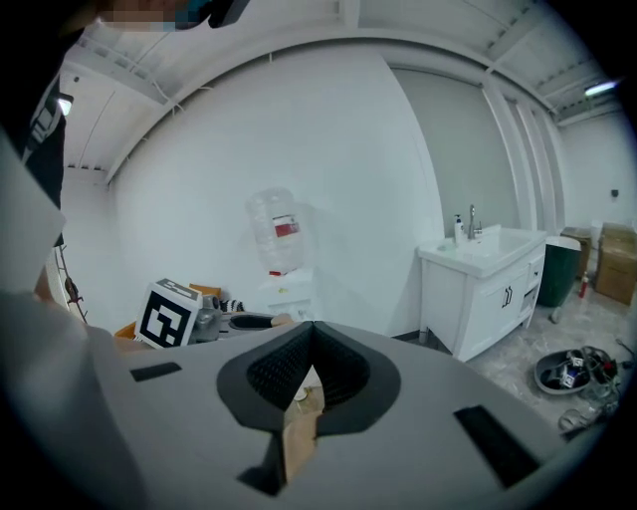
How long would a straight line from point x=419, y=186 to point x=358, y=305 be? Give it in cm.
96.4
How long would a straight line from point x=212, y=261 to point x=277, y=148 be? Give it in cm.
103.8
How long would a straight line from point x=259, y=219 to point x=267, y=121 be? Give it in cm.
83.2
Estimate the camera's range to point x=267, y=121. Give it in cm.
89.8
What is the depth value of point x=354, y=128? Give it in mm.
857
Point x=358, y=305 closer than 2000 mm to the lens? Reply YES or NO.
YES
